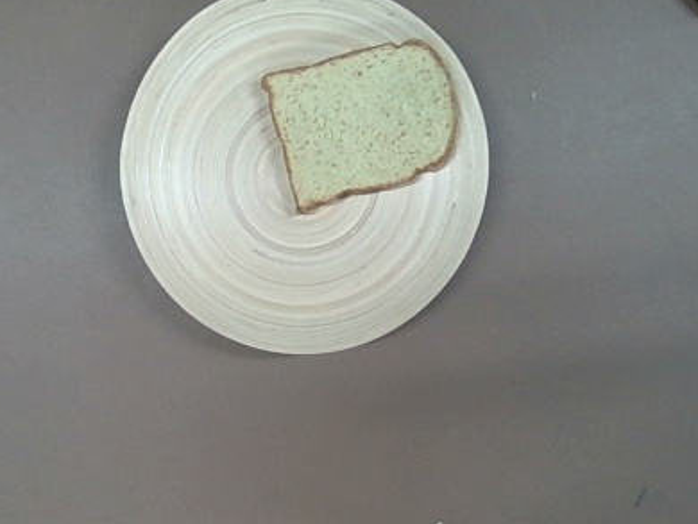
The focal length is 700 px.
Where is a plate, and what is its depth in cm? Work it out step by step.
Pixel: (281, 279)
Edge pixels: (122, 167), (487, 167)
Size in pixels = 487 − 122 = 365 px
Actual size ≈ 30.2 cm
Distance = focal length × actual size ÷ size in pixels = 700 × 30.2 ÷ 365 = 57.9 cm
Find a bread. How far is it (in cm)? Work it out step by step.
Pixel: (364, 118)
Edge pixels: (282, 144), (454, 97)
Size in pixels = √((454 − 282)² + (144 − 97)²) = 178 px
Actual size ≈ 14.2 cm
Distance = focal length × actual size ÷ size in pixels = 700 × 14.2 ÷ 178 = 55.8 cm
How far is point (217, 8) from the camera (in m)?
0.556
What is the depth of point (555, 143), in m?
0.600
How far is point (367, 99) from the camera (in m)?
0.560
